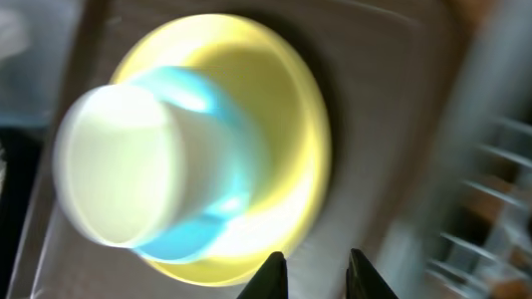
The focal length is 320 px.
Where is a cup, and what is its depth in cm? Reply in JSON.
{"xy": [158, 150], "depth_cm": 14.7}
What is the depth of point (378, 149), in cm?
20.0
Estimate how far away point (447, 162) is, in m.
0.179
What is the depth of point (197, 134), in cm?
15.9
